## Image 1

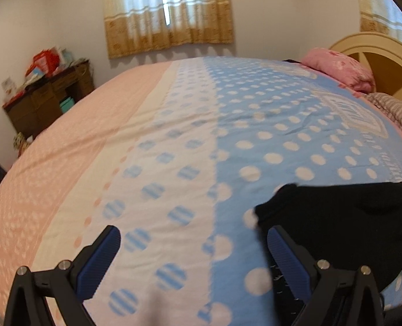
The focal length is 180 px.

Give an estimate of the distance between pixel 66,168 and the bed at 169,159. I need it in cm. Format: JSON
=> {"result_cm": 20.5}
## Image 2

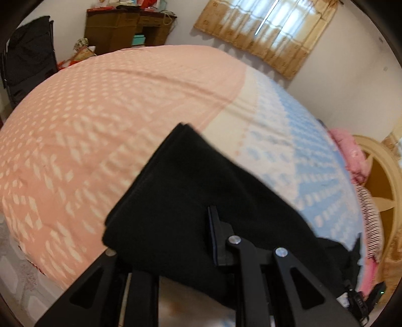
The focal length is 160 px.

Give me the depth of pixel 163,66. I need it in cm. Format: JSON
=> {"result_cm": 31.2}
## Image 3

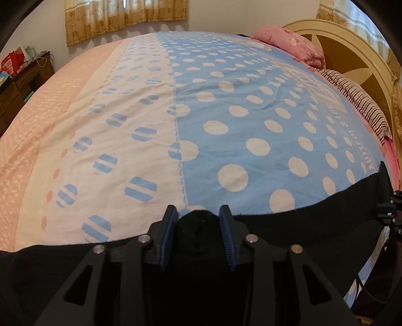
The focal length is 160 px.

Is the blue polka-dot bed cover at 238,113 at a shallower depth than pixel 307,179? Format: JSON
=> {"result": false}
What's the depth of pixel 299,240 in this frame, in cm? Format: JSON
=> {"result_cm": 10.5}
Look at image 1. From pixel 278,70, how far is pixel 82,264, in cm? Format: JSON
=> {"result_cm": 106.9}
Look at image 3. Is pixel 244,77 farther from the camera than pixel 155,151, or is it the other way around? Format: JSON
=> {"result": "pixel 244,77"}
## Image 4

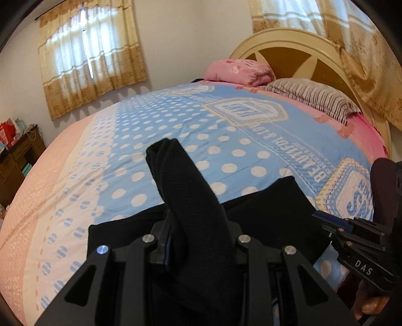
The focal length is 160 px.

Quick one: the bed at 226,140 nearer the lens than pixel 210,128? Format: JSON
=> {"result": true}
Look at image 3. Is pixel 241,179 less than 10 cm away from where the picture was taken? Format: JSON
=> {"result": false}
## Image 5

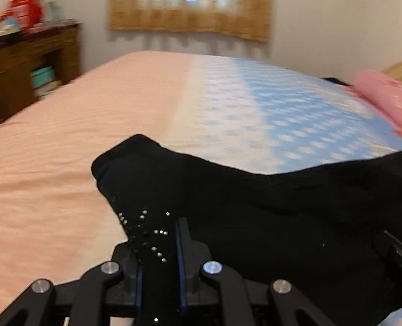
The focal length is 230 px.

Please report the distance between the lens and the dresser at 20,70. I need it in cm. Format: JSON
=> {"result_cm": 114.4}
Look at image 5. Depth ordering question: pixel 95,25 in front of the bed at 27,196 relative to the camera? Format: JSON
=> {"result": false}
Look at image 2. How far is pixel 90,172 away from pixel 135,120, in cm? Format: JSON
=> {"result_cm": 8.9}
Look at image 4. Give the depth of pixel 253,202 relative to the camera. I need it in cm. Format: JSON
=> {"result_cm": 20.0}
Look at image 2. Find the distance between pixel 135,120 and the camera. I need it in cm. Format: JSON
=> {"result_cm": 17.5}
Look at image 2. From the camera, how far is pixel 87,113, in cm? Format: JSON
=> {"result_cm": 14.9}
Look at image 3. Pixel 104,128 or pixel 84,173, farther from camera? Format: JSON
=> {"result": "pixel 104,128"}
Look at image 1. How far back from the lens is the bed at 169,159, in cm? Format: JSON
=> {"result_cm": 28.1}
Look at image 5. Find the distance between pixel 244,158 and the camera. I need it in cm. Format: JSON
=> {"result_cm": 39.0}
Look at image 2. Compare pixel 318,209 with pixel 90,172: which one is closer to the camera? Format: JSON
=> {"result": "pixel 90,172"}
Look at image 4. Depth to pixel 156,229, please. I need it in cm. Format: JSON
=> {"result_cm": 8.9}
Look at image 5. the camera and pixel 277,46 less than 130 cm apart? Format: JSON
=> {"result": false}
